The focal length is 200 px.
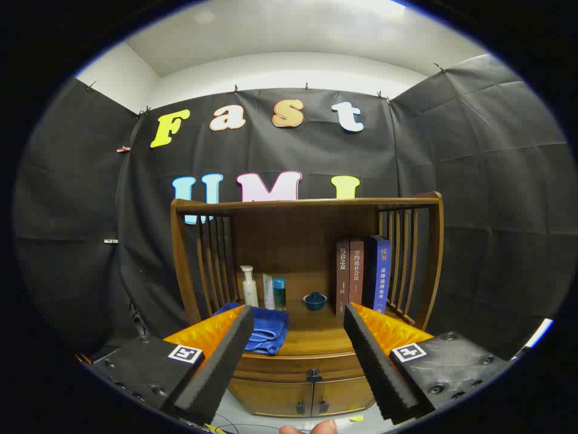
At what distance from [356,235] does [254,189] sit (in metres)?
0.579

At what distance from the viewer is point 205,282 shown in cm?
43.9

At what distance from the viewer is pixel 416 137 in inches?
34.94

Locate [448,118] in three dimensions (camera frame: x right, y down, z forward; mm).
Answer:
(806, -607, 631)

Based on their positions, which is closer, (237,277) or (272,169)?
(237,277)

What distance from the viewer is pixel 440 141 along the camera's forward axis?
732mm

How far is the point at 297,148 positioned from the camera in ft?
3.299

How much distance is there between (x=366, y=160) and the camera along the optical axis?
1016 millimetres

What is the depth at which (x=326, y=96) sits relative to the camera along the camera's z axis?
1034 millimetres

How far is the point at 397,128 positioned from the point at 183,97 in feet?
4.959

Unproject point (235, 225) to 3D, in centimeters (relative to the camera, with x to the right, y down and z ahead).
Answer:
(-19.5, 3.2, 69.3)

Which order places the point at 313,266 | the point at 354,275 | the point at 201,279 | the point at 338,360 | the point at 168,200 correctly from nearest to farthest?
1. the point at 338,360
2. the point at 201,279
3. the point at 354,275
4. the point at 313,266
5. the point at 168,200

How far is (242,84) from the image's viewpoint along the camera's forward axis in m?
1.029

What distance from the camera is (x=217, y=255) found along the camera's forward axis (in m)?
0.537

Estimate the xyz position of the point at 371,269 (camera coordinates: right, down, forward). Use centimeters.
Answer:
(24.5, 18.0, 53.4)

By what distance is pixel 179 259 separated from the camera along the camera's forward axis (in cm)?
34.3

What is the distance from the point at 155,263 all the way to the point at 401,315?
1254 mm

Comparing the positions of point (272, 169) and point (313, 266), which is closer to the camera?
point (313, 266)

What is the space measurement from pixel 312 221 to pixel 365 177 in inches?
21.54

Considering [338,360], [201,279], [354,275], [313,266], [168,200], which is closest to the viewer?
[338,360]

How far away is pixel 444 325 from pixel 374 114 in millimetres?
1495

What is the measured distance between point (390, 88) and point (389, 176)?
88.1cm

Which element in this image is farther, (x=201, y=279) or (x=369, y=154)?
(x=369, y=154)
